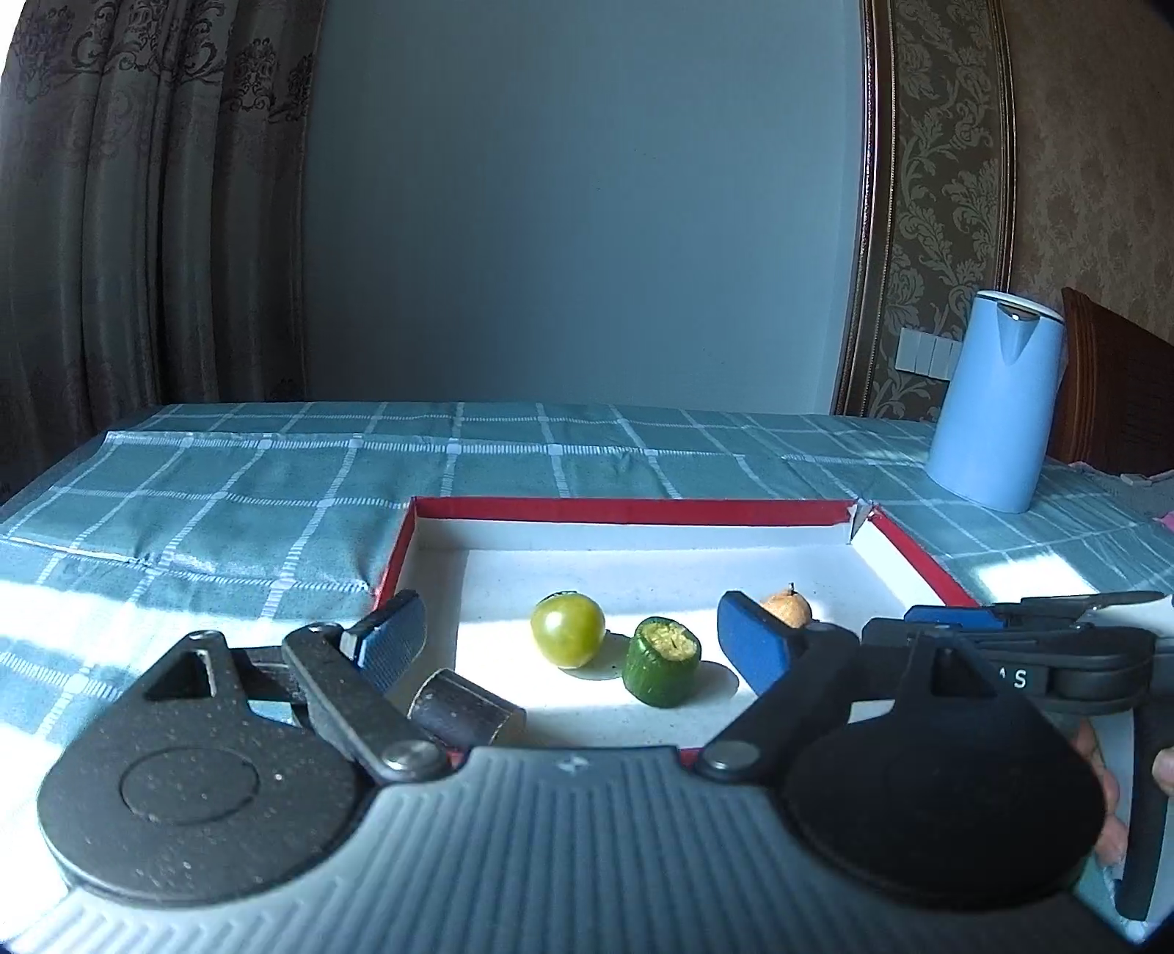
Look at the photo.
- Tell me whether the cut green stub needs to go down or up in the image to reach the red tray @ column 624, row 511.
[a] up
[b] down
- a
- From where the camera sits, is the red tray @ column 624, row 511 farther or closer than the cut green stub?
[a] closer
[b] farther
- b
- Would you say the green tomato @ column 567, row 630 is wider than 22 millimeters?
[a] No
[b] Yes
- b
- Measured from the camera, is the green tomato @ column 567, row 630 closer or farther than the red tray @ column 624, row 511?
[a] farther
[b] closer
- b
